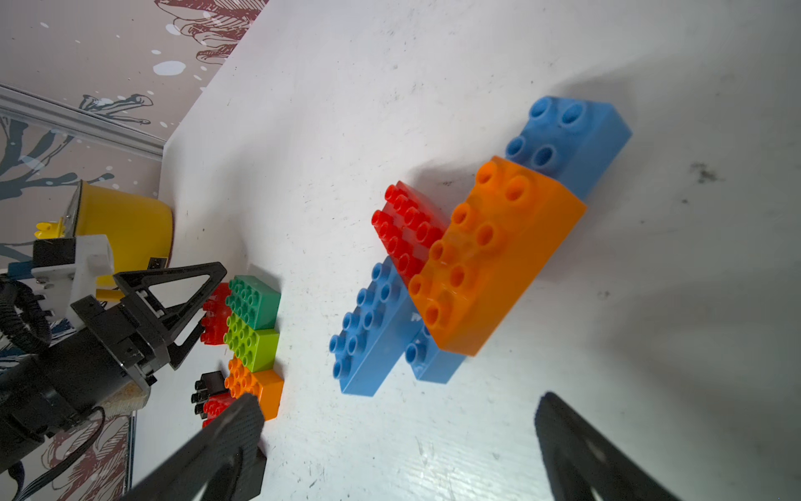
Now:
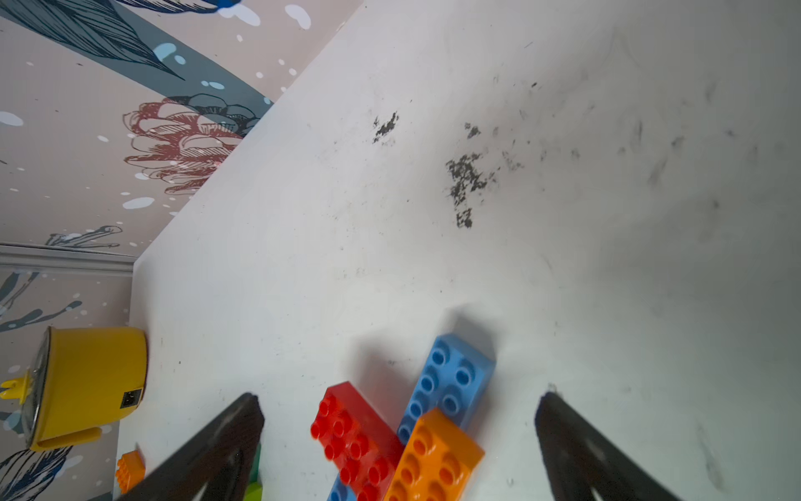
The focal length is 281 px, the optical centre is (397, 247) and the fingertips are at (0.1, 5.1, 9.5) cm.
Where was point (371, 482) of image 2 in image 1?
[417, 254]
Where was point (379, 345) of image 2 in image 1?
[433, 166]
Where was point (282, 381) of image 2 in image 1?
[310, 228]
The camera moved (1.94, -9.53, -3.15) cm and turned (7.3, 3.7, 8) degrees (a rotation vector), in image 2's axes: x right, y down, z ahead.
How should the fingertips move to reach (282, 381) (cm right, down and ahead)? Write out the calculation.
Same point in image 1: (310, 228)
Lens distortion: small, but non-square pixels can throw off triangulation
Depth by eye ~ 27.7 cm
Right of the camera ~ -11.4 cm
Down from the camera ~ 12.3 cm
Offset = (right, down, depth) - fingertips = (-11.4, 12.3, 27.7) - (0.1, 5.1, 9.5) = (-11.5, 7.2, 18.2) cm
Is that point where the fingertips would close? no
